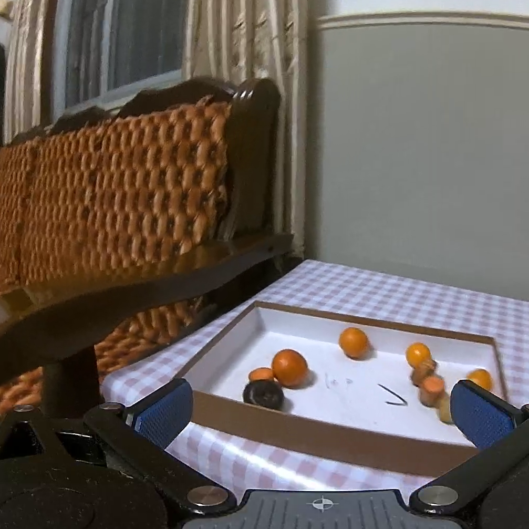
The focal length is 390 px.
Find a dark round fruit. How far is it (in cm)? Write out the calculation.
Location: (260, 393)
Edges: (244, 388), (283, 397)
Size in the image = sqrt((283 - 244)**2 + (397 - 388)**2) = 40 px
Physical size ~ 4.0 cm
Distance = focal length * physical size / size in the image = 390 * 4.0 / 40 = 39.0 cm
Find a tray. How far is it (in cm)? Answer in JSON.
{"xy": [353, 412], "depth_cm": 39.8}
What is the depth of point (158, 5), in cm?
102.4
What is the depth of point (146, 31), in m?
1.073
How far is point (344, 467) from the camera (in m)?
0.324
